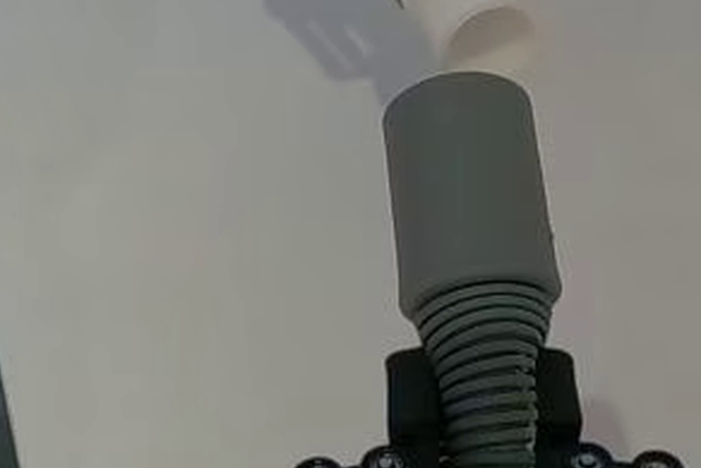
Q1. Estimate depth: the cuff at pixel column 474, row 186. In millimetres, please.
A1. 167

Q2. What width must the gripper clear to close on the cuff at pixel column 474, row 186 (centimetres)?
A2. 2.7

